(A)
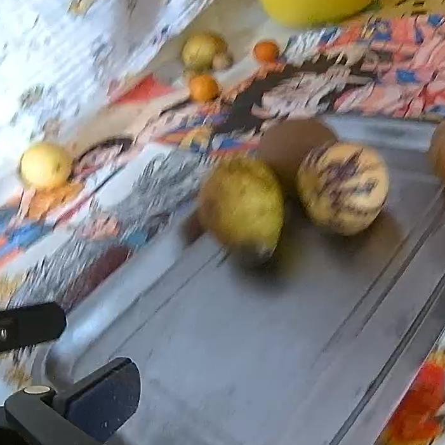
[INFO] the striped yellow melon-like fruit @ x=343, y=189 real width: 2.1 in
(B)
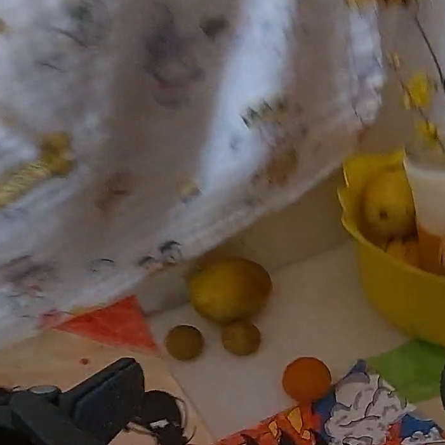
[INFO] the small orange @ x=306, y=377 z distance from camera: 12.5 in
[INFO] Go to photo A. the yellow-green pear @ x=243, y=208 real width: 2.2 in
